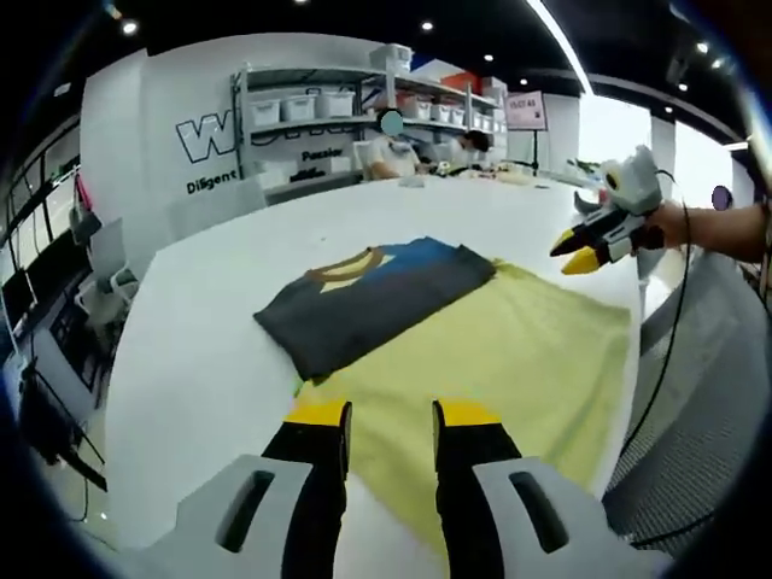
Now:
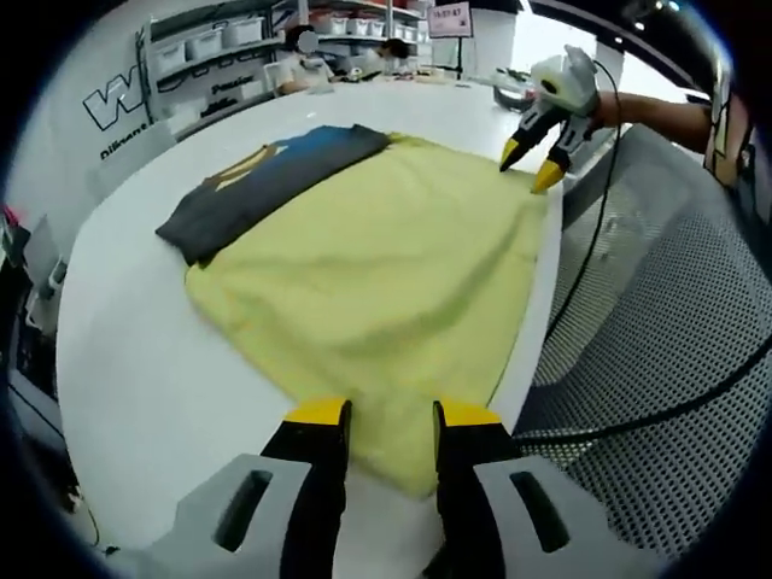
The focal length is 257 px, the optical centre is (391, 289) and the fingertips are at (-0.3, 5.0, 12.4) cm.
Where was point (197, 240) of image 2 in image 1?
[308, 351]
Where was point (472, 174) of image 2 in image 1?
[567, 313]
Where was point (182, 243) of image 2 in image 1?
[291, 347]
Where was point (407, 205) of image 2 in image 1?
[511, 349]
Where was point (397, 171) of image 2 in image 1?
[503, 310]
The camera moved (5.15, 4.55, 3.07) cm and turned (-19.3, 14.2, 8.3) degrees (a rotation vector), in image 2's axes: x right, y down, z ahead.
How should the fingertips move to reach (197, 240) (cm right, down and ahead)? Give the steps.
In image 1: (308, 351)
Lens distortion: too large to triangulate
Depth ~ 19.1 cm
Right of the camera ~ -18.7 cm
Down from the camera ~ -4.7 cm
From the fingertips = (right, down, depth) - fingertips = (-18.7, -4.7, 19.1) - (-0.3, 5.0, 12.4) = (-18.4, -9.7, 6.7) cm
Would the fingertips close on that exact spot? no
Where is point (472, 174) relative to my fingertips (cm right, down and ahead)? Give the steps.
In image 1: (567, 313)
Lens distortion: too large to triangulate
Depth ~ 27.8 cm
Right of the camera ~ 9.8 cm
Down from the camera ~ -13.9 cm
From the fingertips = (right, down, depth) - fingertips = (9.8, -13.9, 27.8) - (-0.3, 5.0, 12.4) = (10.1, -18.9, 15.4) cm
Would the fingertips close on that exact spot? no
